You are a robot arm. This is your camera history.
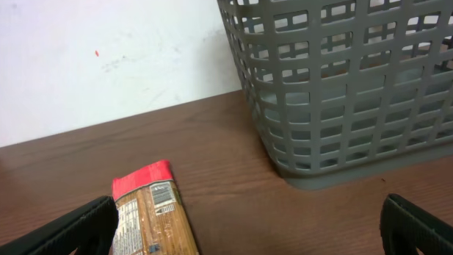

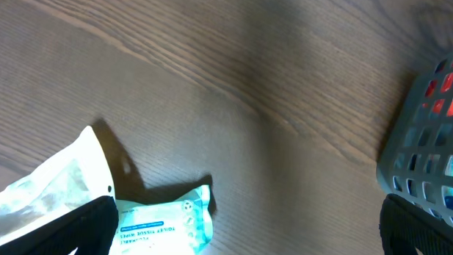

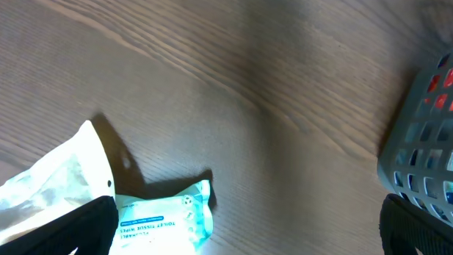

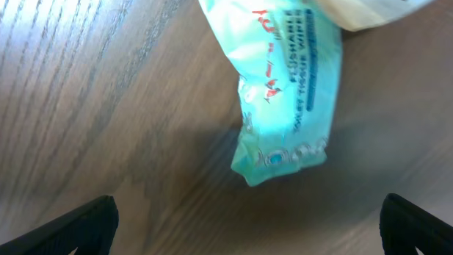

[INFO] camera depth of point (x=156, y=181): 18.3 centimeters
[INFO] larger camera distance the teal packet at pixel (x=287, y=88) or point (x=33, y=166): point (x=33, y=166)
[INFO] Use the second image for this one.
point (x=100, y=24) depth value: 31.3 centimeters
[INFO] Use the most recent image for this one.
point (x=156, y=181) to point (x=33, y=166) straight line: 8.1 centimeters
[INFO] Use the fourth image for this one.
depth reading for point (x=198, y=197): 19.6 centimeters
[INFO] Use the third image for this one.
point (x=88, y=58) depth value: 30.5 centimeters
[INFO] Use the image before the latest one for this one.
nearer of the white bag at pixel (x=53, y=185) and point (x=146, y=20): the white bag at pixel (x=53, y=185)
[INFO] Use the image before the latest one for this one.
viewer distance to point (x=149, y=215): 26.2 centimeters
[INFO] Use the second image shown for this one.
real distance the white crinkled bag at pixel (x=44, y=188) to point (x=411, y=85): 51.6 centimeters
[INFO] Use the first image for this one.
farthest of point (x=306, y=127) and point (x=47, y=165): point (x=47, y=165)
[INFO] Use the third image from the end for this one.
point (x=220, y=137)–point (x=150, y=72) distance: 12.6 centimeters
